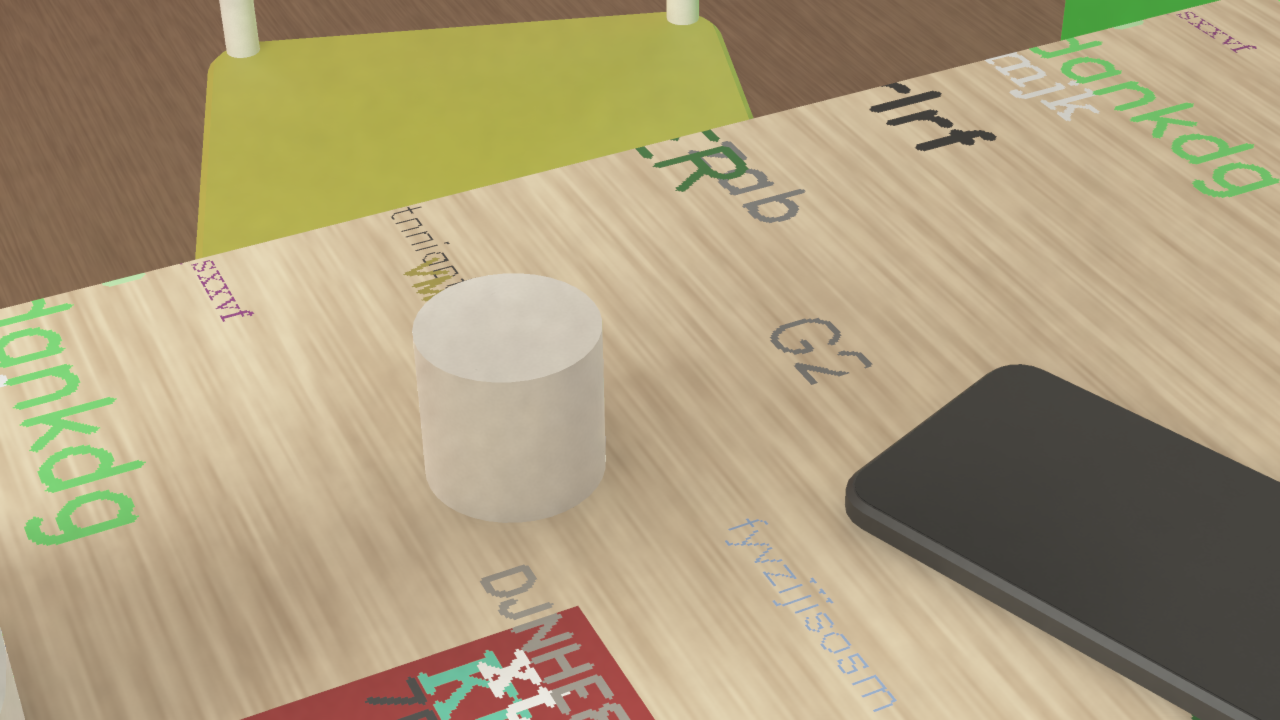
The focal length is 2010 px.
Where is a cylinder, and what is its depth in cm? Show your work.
Pixel: (511, 396)
Endpoints: (502, 274), (523, 521)
Size in pixels = √((523 − 502)² + (521 − 274)²) = 248 px
Real size ≈ 6.0 cm
Depth = focal length × real size ÷ size in pixels = 2010 × 6.0 ÷ 248 = 48.6 cm
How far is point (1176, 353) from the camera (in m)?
0.531
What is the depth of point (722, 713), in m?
0.428
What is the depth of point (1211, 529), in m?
0.461
